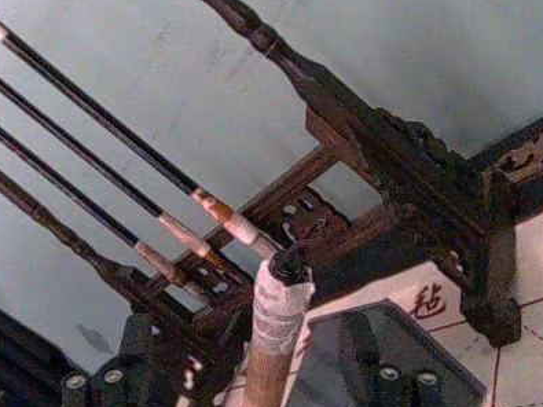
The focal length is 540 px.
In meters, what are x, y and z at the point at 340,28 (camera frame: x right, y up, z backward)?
(0.044, 0.114, -0.349)

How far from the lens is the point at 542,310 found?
244 mm

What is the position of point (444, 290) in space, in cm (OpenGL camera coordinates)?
(9.2, -4.6, -30.4)

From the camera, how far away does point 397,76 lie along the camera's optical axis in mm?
360

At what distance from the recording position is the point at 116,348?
2.898 feet

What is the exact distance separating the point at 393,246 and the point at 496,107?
111 mm

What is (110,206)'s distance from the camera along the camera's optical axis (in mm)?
592

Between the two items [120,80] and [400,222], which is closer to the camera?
[400,222]

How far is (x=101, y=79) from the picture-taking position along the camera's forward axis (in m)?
0.455

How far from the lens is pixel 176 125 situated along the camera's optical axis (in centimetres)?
46.5

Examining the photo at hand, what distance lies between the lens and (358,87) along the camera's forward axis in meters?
0.376

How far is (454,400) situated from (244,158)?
0.923 feet

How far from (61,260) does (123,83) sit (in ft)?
1.245

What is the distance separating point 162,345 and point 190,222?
0.154 meters

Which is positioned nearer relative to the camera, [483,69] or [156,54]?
[483,69]

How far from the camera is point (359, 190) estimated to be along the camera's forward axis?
430mm

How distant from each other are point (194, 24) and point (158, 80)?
0.226ft

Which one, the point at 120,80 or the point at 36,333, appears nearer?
the point at 120,80

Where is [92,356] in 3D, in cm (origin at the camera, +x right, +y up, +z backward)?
(-31.6, -27.0, -95.1)

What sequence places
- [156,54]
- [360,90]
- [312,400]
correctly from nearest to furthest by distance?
[312,400] → [360,90] → [156,54]

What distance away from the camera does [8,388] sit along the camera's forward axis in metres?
0.939

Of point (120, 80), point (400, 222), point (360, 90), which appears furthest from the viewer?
point (120, 80)

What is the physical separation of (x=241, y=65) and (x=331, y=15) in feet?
0.273
